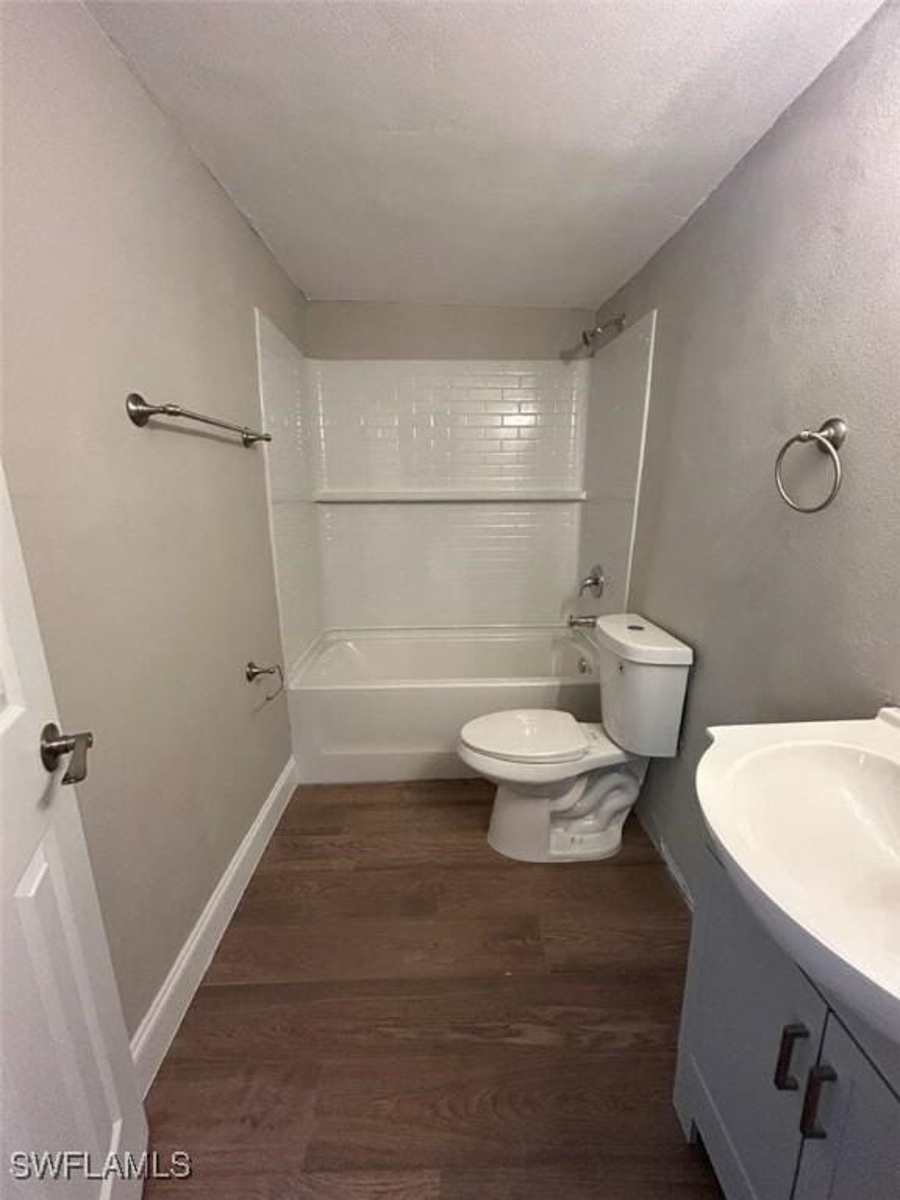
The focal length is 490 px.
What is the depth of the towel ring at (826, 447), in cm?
98.4
